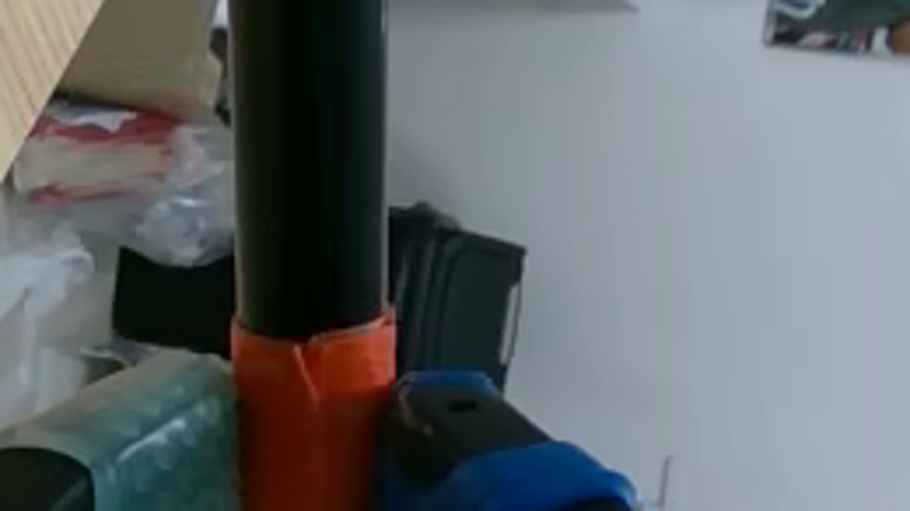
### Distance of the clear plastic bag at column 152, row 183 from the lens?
71.4 in

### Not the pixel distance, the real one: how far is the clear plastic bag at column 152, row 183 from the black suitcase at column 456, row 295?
18.6 in

